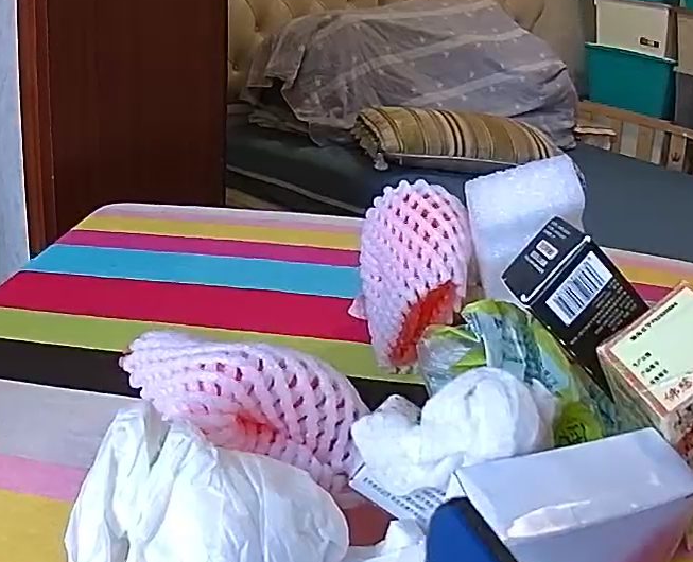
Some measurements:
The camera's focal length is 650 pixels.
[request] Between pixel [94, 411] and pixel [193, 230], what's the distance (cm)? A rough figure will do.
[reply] About 30 cm, straight-line.
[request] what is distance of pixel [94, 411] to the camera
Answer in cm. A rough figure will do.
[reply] Maybe 30 cm.
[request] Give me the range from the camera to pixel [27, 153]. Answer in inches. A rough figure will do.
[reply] Estimated at 29 in.
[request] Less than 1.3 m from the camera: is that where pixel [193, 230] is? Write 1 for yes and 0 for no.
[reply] 1
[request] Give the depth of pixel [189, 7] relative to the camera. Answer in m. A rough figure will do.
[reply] Estimated at 0.78 m.
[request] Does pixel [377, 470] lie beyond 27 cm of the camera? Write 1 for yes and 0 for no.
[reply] 0
